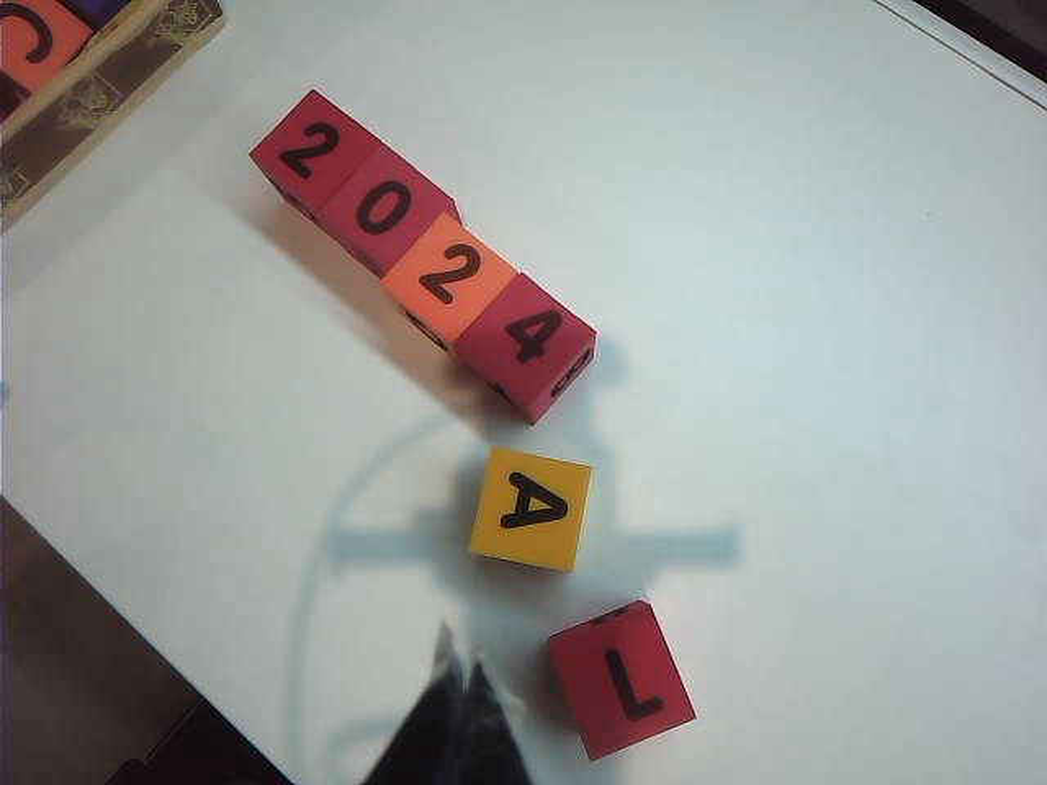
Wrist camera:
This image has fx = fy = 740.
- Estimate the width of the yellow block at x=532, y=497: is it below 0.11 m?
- yep
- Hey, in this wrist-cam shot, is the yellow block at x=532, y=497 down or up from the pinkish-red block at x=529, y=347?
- down
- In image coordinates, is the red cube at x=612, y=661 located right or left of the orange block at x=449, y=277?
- right
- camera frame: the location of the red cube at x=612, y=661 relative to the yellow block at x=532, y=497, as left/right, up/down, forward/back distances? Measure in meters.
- right: 0.036 m; down: 0.070 m; back: 0.017 m
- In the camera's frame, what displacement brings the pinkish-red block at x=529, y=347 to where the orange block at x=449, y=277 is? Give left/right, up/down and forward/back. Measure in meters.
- left: 0.040 m; up: 0.036 m; forward: 0.009 m
